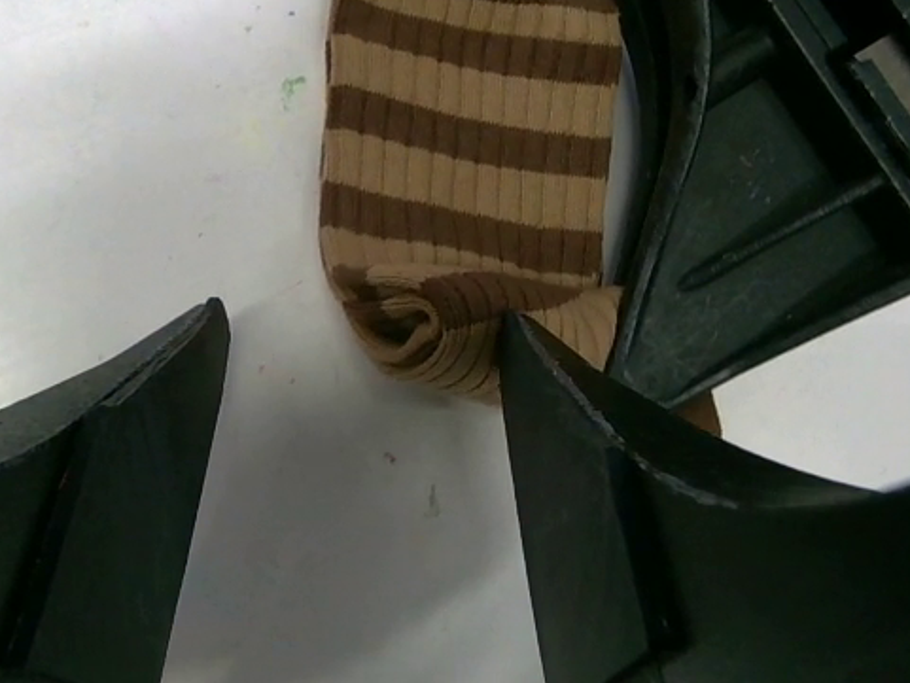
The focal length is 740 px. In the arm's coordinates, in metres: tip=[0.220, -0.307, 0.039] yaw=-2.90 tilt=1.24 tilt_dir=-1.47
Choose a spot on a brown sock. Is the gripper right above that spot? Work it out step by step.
Brown sock: pixel (475, 35)
Spot straight below the gripper: (319, 348)
Offset right in the image ~ 0.031 m
Offset up in the image ~ 0.078 m
Image right, in the arm's axes = (cos(yaw), sin(yaw)) = (cos(-2.90), sin(-2.90)) = (-0.971, -0.239)
Image up, in the arm's axes = (-sin(yaw), cos(yaw)) = (0.239, -0.971)
Move = offset right * image right + offset up * image up = 0.031 * (-0.971, -0.239) + 0.078 * (0.239, -0.971) = (-0.011, -0.083) m
Target = tip + move = (0.220, -0.307) + (-0.011, -0.083) = (0.209, -0.390) m
Length of the move = sqrt((-0.011)**2 + (-0.083)**2) = 0.084 m
Lined up (within 0.02 m)? 0.084 >= 0.02, so no
